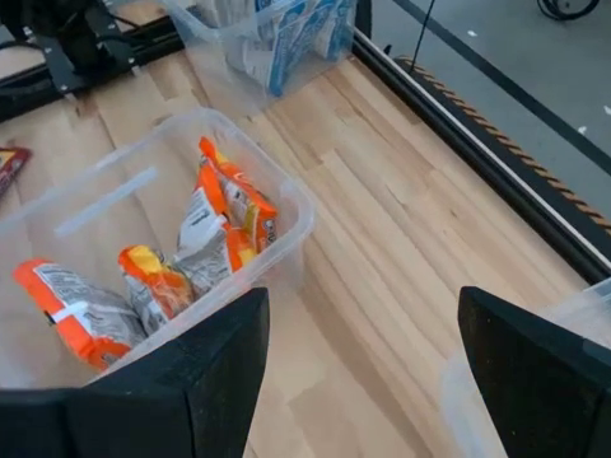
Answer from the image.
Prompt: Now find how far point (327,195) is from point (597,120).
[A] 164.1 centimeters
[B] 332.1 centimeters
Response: [A]

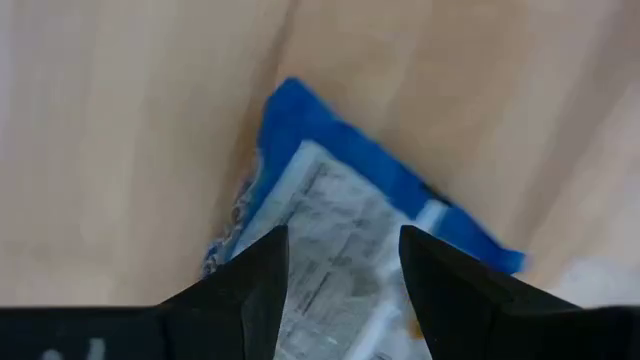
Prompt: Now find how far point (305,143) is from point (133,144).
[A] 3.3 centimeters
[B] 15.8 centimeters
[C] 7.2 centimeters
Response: [C]

